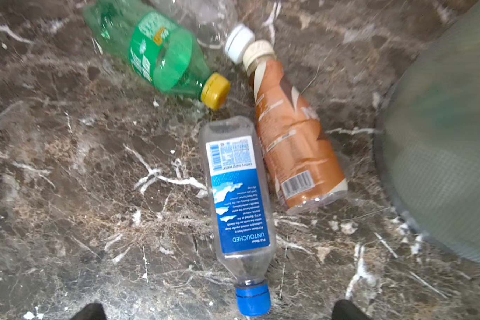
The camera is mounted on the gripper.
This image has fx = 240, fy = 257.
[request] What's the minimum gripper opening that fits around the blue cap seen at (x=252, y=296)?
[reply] Approximately 0.029 metres
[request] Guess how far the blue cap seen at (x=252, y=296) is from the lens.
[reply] Approximately 0.199 metres
